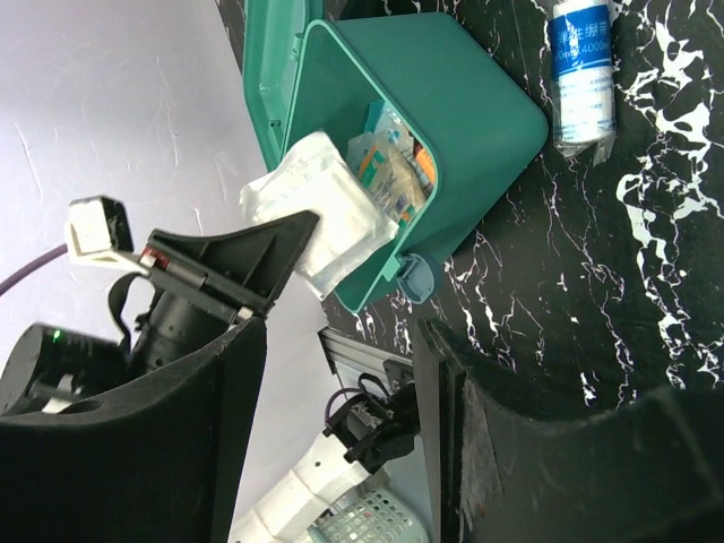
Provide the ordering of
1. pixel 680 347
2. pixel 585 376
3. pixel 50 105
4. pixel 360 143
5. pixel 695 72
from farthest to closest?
pixel 50 105, pixel 360 143, pixel 585 376, pixel 680 347, pixel 695 72

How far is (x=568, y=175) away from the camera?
1.085ft

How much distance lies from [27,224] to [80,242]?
39.8 centimetres

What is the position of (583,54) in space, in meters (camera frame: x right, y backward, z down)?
(0.132, -0.263, -0.132)

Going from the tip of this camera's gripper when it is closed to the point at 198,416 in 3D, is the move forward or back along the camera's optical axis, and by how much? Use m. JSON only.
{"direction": "back", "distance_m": 0.066}

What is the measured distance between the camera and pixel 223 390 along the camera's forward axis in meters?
0.10

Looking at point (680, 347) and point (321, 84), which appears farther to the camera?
point (321, 84)

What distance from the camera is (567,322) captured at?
0.38m

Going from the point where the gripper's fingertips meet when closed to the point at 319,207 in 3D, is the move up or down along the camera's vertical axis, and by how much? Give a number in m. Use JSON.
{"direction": "up", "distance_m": 0.070}

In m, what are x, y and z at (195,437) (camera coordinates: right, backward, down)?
(-0.031, -0.082, 0.030)

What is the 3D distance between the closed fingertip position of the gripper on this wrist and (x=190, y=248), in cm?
21.3

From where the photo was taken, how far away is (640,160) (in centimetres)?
28.5

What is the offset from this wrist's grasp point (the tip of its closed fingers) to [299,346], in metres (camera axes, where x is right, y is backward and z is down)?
(-0.112, -0.695, 0.118)

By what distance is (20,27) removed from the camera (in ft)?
1.94

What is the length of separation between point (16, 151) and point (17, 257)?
0.474ft

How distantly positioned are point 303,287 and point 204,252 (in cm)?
51.2

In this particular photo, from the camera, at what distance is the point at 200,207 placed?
2.386ft

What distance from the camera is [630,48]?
10.47 inches

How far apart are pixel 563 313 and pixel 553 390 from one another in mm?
91

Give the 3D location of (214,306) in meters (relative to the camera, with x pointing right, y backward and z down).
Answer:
(-0.105, -0.313, 0.021)

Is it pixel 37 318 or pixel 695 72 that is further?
pixel 37 318

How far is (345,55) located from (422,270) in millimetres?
179

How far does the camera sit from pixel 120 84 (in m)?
0.65

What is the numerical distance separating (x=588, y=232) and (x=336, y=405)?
0.67 m

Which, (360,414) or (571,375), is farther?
(360,414)

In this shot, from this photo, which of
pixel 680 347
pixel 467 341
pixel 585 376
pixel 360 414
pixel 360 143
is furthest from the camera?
pixel 360 414

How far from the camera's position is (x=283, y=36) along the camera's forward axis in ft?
1.55
